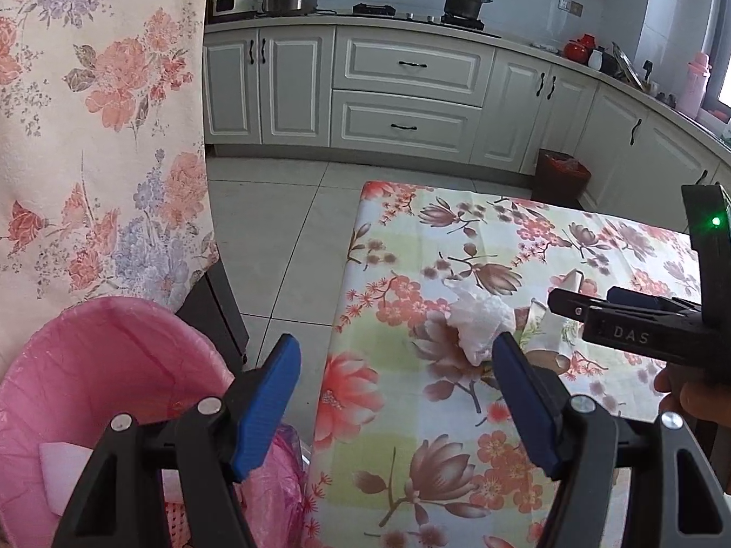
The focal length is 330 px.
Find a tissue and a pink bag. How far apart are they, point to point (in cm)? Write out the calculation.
Tissue: pixel (480, 315), depth: about 25.0 cm
Pink bag: pixel (126, 373), depth: about 20.4 cm
Gap in the image plane: about 30.2 cm
Depth gap = 25.0 - 20.4 = 4.6 cm
Distance = sqrt(gap in the image plane^2 + depth gap^2) = sqrt(30.2^2 + 4.6^2) = 30.5 cm
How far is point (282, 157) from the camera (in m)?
1.70
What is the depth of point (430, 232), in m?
0.39
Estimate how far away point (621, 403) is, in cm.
23.7
